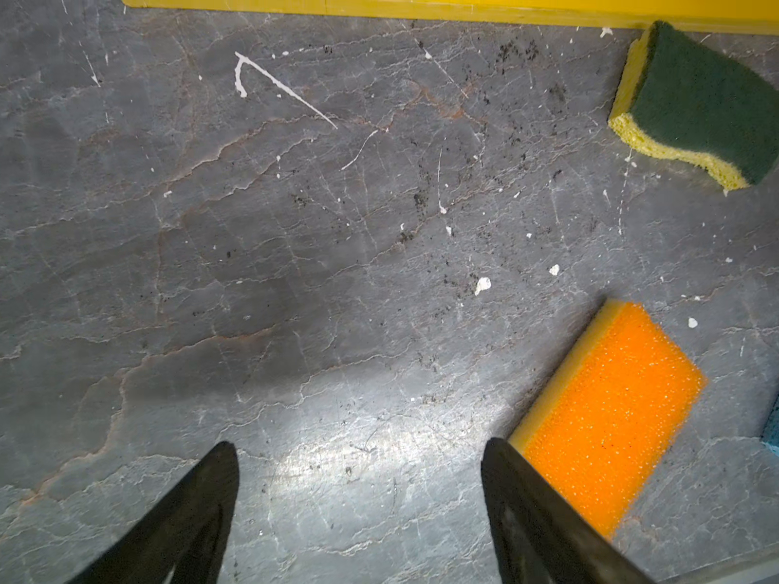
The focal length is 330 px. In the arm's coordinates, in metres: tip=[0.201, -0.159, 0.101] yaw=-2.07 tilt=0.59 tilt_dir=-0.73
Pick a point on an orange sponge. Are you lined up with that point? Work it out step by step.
Orange sponge: pixel (613, 404)
Spot straight below the gripper: (332, 392)
Gap right in the image ≈ 0.164 m
Gap up in the image ≈ -0.008 m
Image right, in the arm's axes = (cos(yaw), sin(yaw)) = (cos(-2.07), sin(-2.07)) = (-0.479, -0.878)
Image up, in the arm's axes = (-sin(yaw), cos(yaw)) = (0.878, -0.479)
Move = gap right * image right + gap up * image up = 0.164 * (-0.479, -0.878) + (-0.008) * (0.878, -0.479) = (-0.086, -0.140) m
Goal = tip + move = (0.201, -0.159) + (-0.086, -0.140) = (0.115, -0.299) m
Length of the move = sqrt((-0.086)^2 + (-0.140)^2) = 0.164 m
Lined up (within 0.02 m)? 0.164 >= 0.02, so no
